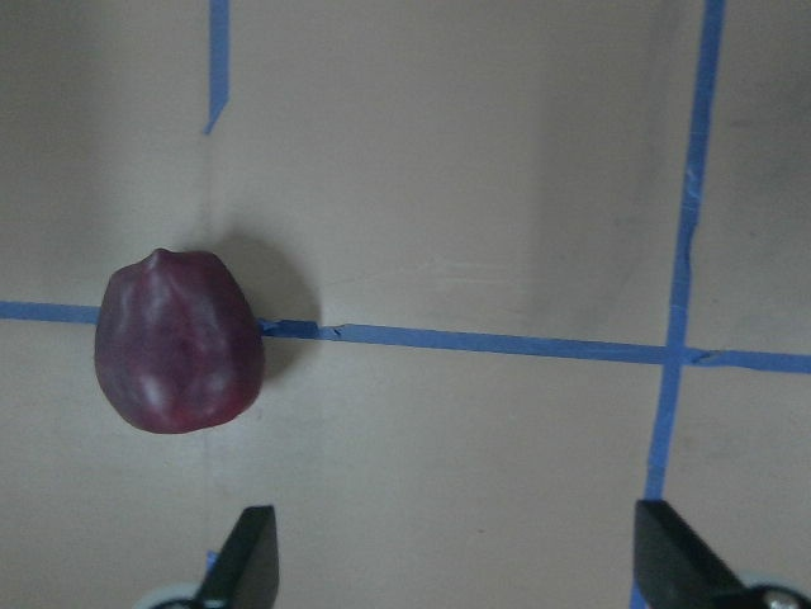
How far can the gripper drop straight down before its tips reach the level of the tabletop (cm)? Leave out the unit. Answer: 16.0
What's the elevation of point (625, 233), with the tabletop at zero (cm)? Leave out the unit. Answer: 0.0
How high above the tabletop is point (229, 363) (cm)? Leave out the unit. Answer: 5.0
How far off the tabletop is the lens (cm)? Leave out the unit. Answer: 30.8
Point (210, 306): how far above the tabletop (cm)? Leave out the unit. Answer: 4.7
